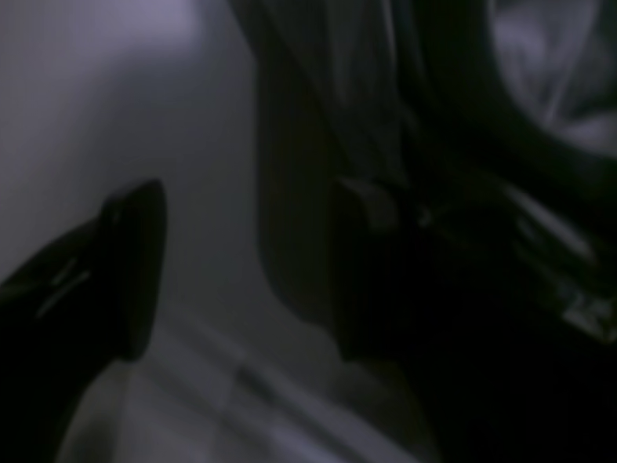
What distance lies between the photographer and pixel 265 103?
15.0 centimetres

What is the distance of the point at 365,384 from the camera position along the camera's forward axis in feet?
0.51

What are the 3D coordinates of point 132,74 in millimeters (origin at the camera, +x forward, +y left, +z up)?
(133, 58, 51)

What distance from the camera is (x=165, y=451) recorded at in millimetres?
125

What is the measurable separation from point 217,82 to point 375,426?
0.436 ft

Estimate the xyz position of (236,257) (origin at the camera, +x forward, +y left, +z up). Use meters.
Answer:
(0.141, 0.024, -0.009)

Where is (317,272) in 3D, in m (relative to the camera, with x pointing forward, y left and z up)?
(0.152, -0.002, -0.015)

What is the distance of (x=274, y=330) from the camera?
14.3 centimetres

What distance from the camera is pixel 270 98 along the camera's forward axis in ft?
0.49

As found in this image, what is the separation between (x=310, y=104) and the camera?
149 millimetres

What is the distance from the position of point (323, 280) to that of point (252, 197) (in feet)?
0.13

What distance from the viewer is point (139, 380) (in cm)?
12.3

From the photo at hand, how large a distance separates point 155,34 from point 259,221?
0.07 m

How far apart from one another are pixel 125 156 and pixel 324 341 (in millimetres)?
91

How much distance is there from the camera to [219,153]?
0.466ft

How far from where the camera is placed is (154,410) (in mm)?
125

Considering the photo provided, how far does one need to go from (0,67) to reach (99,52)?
0.03 meters

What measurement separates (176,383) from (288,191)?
0.240 ft
